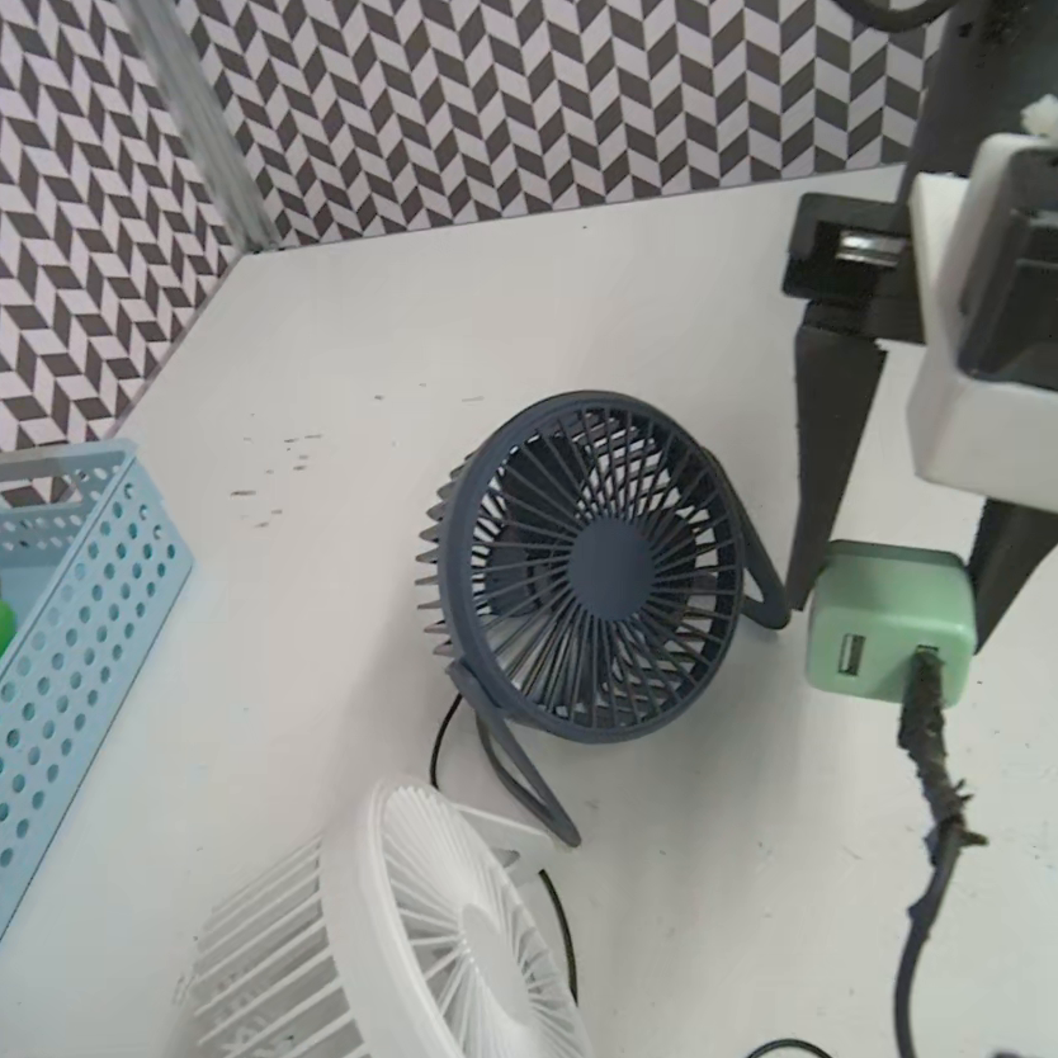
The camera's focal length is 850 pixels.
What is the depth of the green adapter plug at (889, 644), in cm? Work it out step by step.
True span ~ 4.1 cm
Endpoints: (884, 700), (900, 546)
Span in pixels = sqrt((900 - 884)**2 + (700 - 546)**2) = 155 px
Depth = focal length * true span / span in pixels = 850 * 4.1 / 155 = 22.5 cm
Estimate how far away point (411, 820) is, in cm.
25.5
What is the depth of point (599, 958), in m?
0.319
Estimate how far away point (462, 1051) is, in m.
0.209
